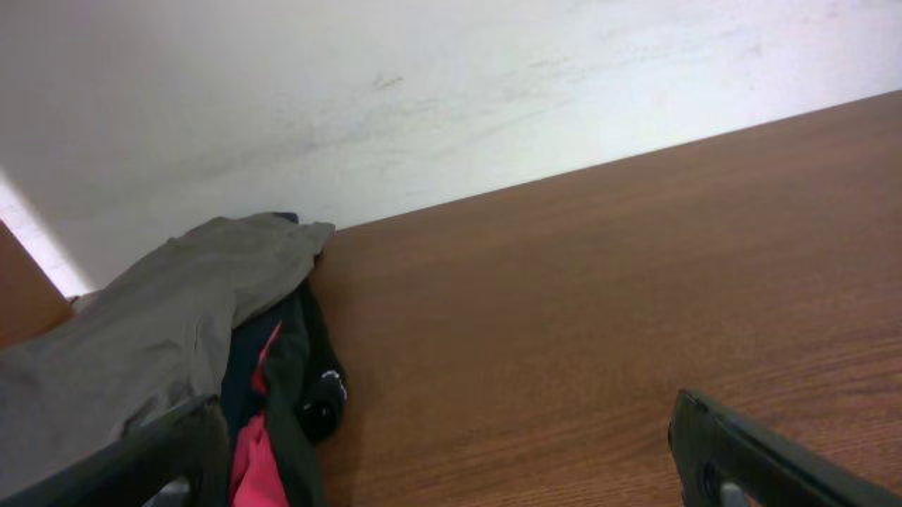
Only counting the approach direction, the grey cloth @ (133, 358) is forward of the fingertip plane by 186 mm.
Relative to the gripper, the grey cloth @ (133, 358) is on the left.
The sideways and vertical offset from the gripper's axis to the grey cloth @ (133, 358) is 227 mm to the left and 136 mm down.
